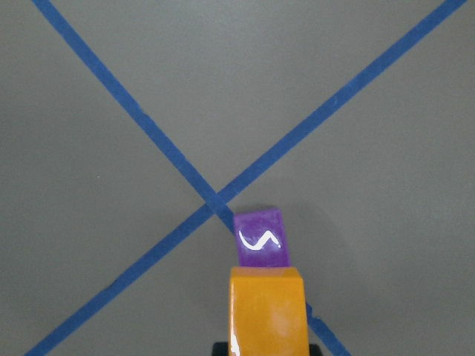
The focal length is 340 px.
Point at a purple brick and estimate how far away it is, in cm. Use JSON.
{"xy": [260, 236], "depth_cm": 21.5}
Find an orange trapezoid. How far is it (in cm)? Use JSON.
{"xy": [266, 311], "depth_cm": 15.1}
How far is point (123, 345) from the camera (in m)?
0.24
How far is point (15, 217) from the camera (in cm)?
24.7
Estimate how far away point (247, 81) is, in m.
0.24
